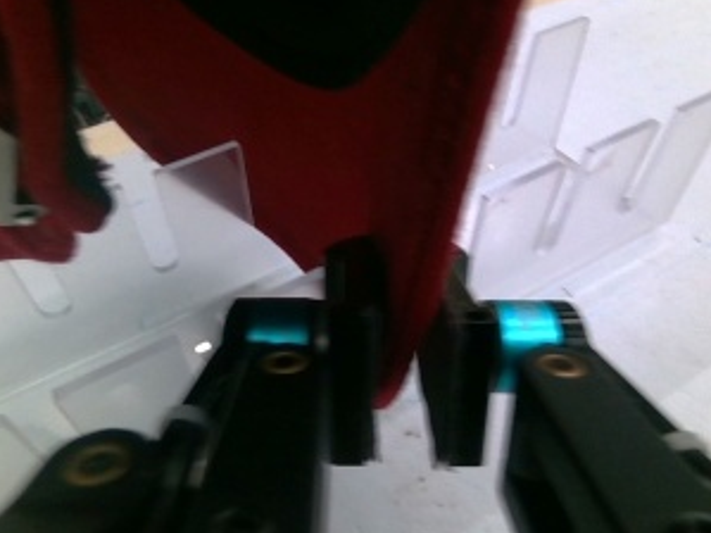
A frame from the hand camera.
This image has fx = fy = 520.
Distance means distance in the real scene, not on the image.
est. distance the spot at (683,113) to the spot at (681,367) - 8.6 centimetres.
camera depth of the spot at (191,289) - 19.1 centimetres.
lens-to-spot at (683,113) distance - 16.6 centimetres.
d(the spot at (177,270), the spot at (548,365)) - 14.3 centimetres.
